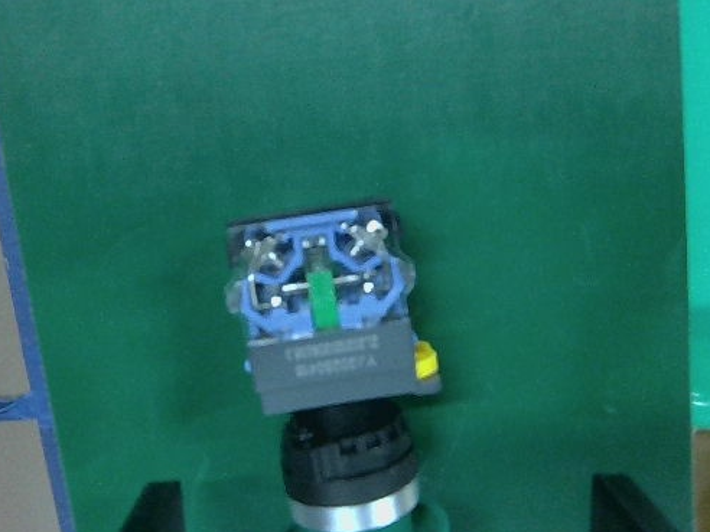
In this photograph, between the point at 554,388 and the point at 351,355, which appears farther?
the point at 554,388

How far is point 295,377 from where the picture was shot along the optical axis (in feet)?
0.448

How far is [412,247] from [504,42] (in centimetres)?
4.9

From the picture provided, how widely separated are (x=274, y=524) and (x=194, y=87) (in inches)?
4.15

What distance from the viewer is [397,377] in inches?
5.41

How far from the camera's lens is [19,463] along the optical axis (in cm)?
23.2

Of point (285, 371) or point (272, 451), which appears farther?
point (272, 451)

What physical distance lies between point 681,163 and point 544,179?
0.099ft

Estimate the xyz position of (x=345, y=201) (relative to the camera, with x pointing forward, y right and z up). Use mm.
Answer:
(151, -2, 15)

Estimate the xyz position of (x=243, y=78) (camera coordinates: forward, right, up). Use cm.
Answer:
(14.6, -2.5, 4.1)

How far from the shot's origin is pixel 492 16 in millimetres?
145

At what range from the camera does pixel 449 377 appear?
6.26 inches

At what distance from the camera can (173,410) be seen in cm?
15.9

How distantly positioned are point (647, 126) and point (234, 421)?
0.116m

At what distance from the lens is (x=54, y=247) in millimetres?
151

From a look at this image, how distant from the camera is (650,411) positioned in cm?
16.1

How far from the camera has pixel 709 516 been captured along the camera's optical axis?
23.9 cm

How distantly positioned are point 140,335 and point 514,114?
9.9 cm

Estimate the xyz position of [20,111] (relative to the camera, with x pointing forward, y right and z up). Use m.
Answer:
(0.146, -0.074, 0.034)

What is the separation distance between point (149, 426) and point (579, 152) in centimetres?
11.8
